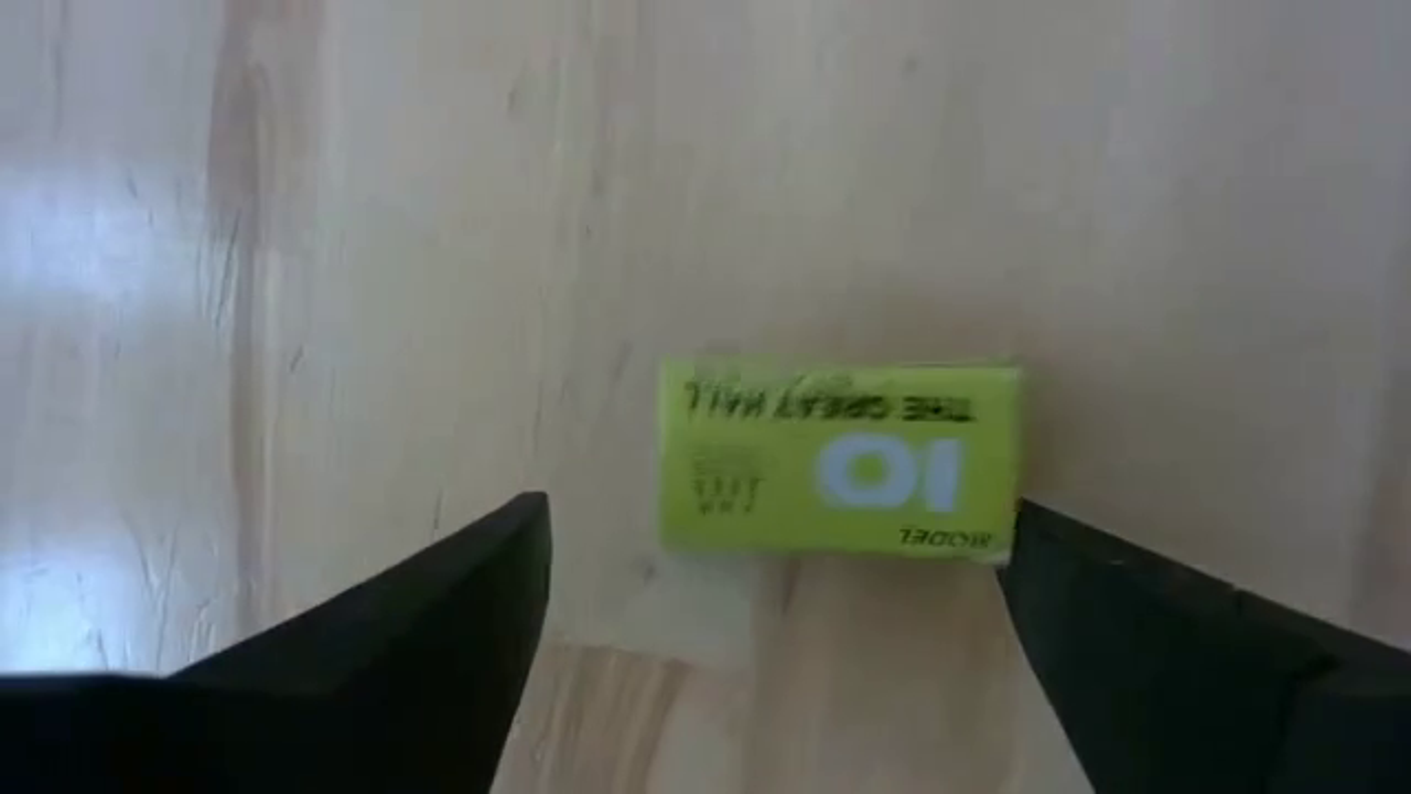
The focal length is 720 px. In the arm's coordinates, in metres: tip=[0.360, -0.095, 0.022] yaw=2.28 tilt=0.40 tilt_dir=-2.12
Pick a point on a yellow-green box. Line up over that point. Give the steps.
Yellow-green box: pixel (838, 462)
Going straight down, the gripper lands at: (777, 527)
Offset right in the image ≈ 0.009 m
Offset up in the image ≈ 0.011 m
Image right, in the arm's axes = (cos(yaw), sin(yaw)) = (cos(2.28), sin(2.28)) = (-0.651, 0.759)
Image up, in the arm's axes = (-sin(yaw), cos(yaw)) = (-0.759, -0.651)
Move = offset right × image right + offset up × image up = 0.009 × (-0.651, 0.759) + 0.011 × (-0.759, -0.651) = (-0.014, 0.000) m
Target = tip + move = (0.360, -0.095) + (-0.014, 0.000) = (0.346, -0.095) m
Distance to move = √((-0.014)² + 0.000²) = 0.014 m
Lined up to begin with (within 0.02 m)? 0.014 < 0.02, so yes
